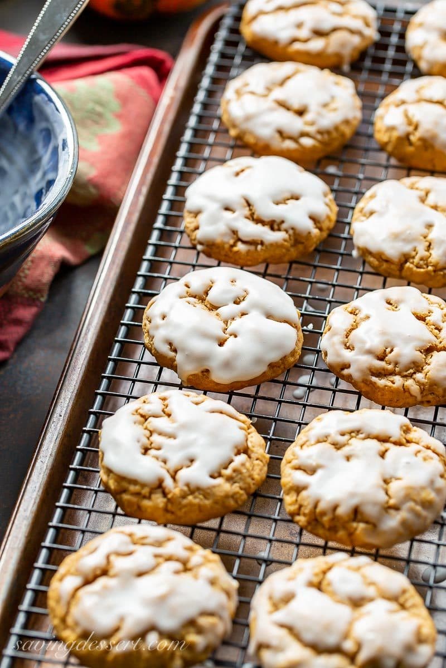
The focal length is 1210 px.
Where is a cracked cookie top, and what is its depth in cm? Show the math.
Position in the image: (144, 588)
Endpoints: (51, 583), (236, 594)
Size in pixels = √((236 − 51)² + (594 − 583)²) = 185 px
Real size ≈ 6.9 cm
Distance = focal length × real size ÷ size in pixels = 1210 × 6.9 ÷ 185 = 45.1 cm
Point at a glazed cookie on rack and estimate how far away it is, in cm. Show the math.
Position in the image: (180, 458)
Endpoints: (99, 454), (267, 461)
Size in pixels = √((267 − 99)² + (461 − 454)²) = 168 px
Real size ≈ 6.9 cm
Distance = focal length × real size ÷ size in pixels = 1210 × 6.9 ÷ 168 = 49.7 cm
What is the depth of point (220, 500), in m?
0.484
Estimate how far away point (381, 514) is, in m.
0.474
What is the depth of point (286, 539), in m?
0.497
